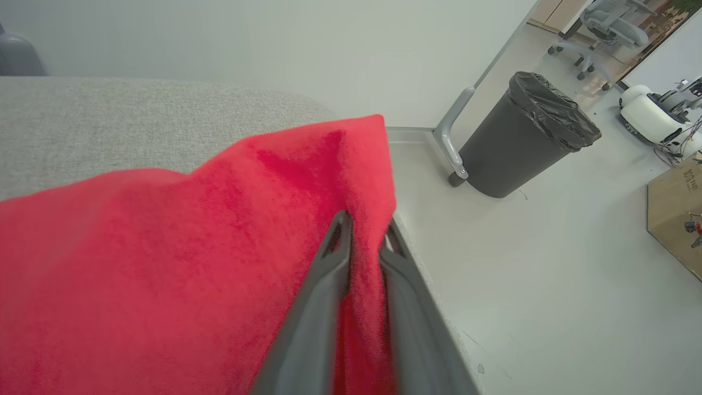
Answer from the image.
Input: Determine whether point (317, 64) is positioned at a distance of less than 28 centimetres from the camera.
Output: no
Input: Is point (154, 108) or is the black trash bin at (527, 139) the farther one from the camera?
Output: the black trash bin at (527, 139)
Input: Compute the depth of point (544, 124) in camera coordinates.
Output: roughly 77.6 centimetres
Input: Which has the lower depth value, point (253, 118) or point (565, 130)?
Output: point (253, 118)
